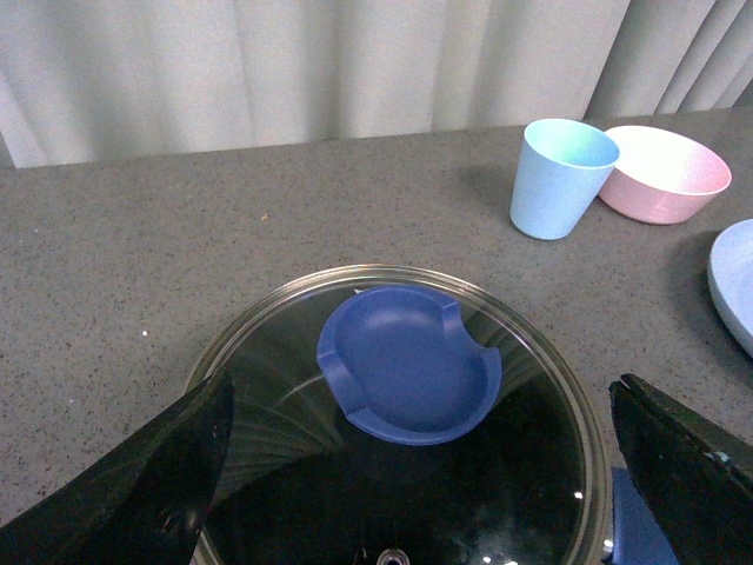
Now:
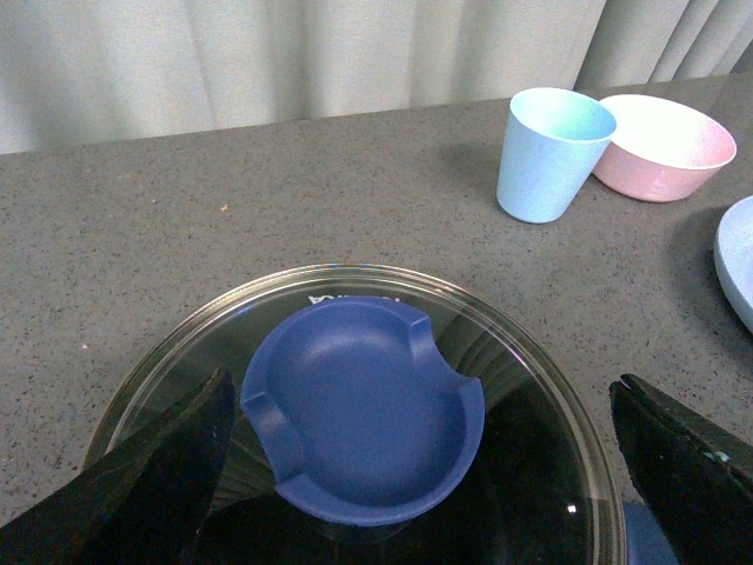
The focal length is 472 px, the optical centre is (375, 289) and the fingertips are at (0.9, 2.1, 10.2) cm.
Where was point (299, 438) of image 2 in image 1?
[359, 385]
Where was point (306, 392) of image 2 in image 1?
[363, 353]
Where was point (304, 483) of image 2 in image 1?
[366, 413]
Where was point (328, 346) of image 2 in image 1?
[379, 321]
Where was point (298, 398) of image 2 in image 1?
[357, 357]
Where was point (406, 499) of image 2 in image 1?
[439, 432]
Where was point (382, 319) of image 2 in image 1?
[421, 302]
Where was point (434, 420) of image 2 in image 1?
[462, 377]
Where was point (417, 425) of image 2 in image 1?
[448, 383]
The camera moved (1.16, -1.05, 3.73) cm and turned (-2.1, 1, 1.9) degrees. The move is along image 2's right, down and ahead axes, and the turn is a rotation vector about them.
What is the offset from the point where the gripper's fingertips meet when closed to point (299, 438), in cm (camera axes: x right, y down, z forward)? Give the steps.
In image 1: (359, 385)
Lens distortion: small
Without the rotation = (359, 385) rotated by (2.1, -1, -1.9) degrees = (354, 368)
Shift in y = 368 − 438 = -70 px
Pixels from centre = 368 − 289 = 79 px
Depth = (focal length × move down − pixels from centre × move ahead) ÷ shift = (472 × (-1.05) − 79 × 3.73) ÷ (-70) = (-495.6 − 294.67) ÷ (-70) = -790.27 ÷ (-70) = 11.3 cm
Right of the camera = (x − centre x) × depth ÷ focal length = (299 − 375) × 11.3 ÷ 472 = -1.8 cm
Down from the camera = (y − centre y) × depth ÷ focal length = (438 − 289) × 11.3 ÷ 472 = 3.6 cm
Offset = (right, down, depth) − fingertips = (-1.8, 3.6, 11.3) − (0.9, 2.1, 10.2) = (-2.7, 1.5, 1.1) cm
Would the fingertips close on that exact spot? no
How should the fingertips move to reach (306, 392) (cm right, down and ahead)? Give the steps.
In image 1: (363, 353)
Lens distortion: small
Without the rotation = (363, 353) rotated by (2.1, -1, -1.9) degrees = (357, 336)
Shift in y = 336 − 392 = -56 px
Pixels from centre = 336 − 289 = 47 px
Depth = (focal length × move down − pixels from centre × move ahead) ÷ shift = (472 × (-1.05) − 47 × 3.73) ÷ (-56) = (-495.6 − 175.31) ÷ (-56) = -670.91 ÷ (-56) = 12.0 cm
Right of the camera = (x − centre x) × depth ÷ focal length = (306 − 375) × 12.0 ÷ 472 = -1.8 cm
Down from the camera = (y − centre y) × depth ÷ focal length = (392 − 289) × 12.0 ÷ 472 = 2.6 cm
Offset = (right, down, depth) − fingertips = (-1.8, 2.6, 12.0) − (0.9, 2.1, 10.2) = (-2.7, 0.5, 1.8) cm
Would the fingertips close on that exact spot? maybe
